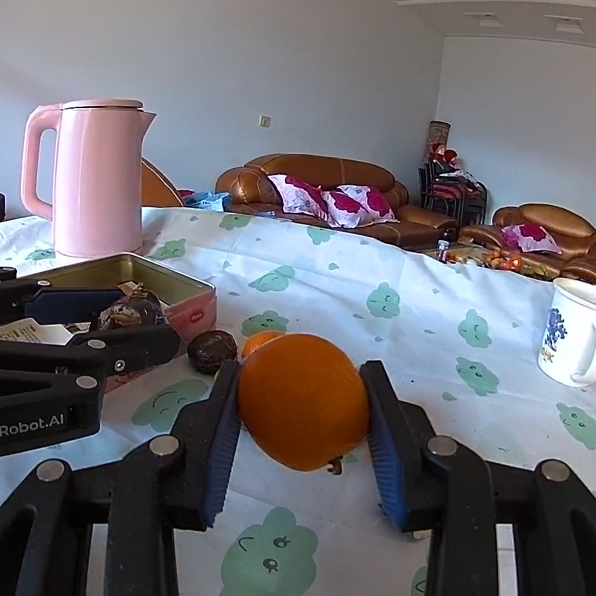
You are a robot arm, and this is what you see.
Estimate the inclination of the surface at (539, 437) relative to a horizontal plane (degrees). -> 0
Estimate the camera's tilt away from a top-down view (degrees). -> 67
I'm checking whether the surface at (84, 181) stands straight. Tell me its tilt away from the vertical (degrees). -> 3
